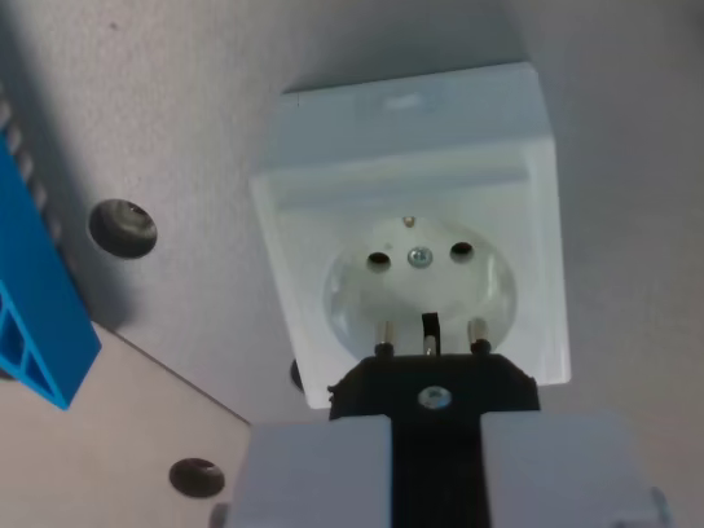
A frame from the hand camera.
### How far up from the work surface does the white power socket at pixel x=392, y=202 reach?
About 4.8 centimeters

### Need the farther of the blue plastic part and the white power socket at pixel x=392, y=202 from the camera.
The blue plastic part

